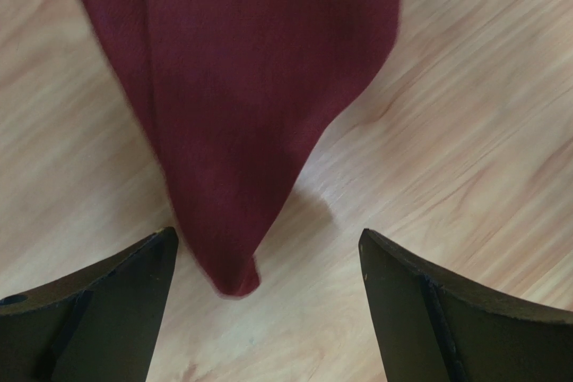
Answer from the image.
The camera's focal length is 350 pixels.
[request] Which way is the cloth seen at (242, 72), left or right of the gripper jaws?
[reply] Left
[request] In the direction the gripper is pointing, how far off is the cloth? Answer in m.
[reply] 0.052 m
